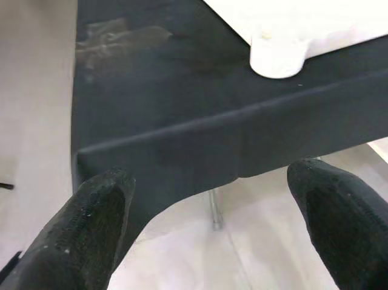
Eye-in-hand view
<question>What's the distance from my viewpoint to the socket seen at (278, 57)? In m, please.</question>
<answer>0.27 m</answer>
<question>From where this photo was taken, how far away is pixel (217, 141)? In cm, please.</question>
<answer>29 cm</answer>
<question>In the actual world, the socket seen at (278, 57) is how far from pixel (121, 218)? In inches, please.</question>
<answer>10 in</answer>
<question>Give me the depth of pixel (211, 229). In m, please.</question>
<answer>0.87 m</answer>
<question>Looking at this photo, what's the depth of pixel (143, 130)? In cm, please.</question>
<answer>28 cm</answer>
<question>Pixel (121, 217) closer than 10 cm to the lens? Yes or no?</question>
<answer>yes</answer>
